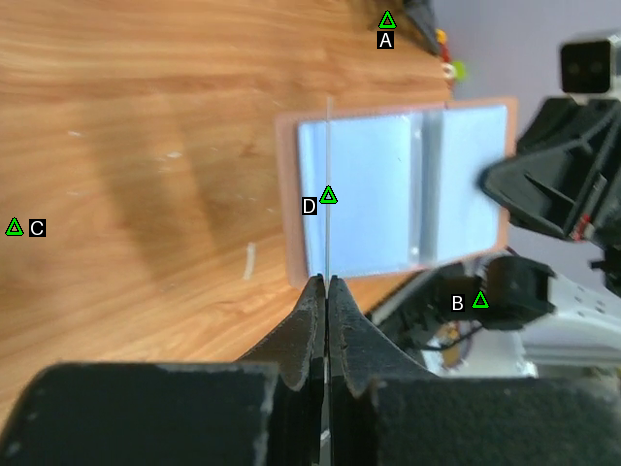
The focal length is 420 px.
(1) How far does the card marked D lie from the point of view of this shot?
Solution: 23 cm.
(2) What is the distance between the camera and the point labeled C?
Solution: 25 cm.
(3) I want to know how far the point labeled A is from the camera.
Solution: 60 cm.
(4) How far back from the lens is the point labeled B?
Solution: 52 cm.
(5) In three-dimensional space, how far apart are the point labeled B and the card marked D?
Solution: 37 cm.
